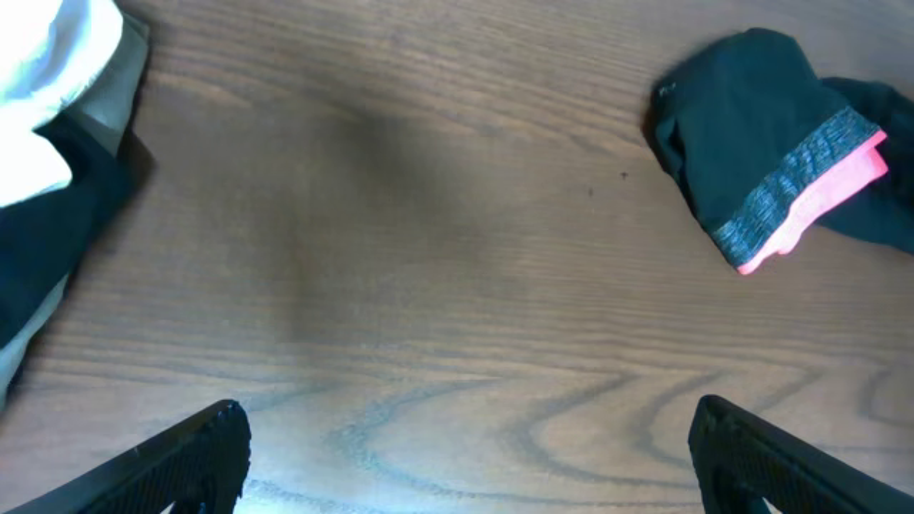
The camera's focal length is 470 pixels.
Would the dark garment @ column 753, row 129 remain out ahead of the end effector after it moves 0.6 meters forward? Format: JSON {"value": false}
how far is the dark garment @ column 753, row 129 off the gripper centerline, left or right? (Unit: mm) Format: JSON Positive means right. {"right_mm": 249}
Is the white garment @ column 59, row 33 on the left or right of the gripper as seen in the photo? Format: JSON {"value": "left"}
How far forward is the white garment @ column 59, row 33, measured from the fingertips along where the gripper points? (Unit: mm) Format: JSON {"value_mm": 167}
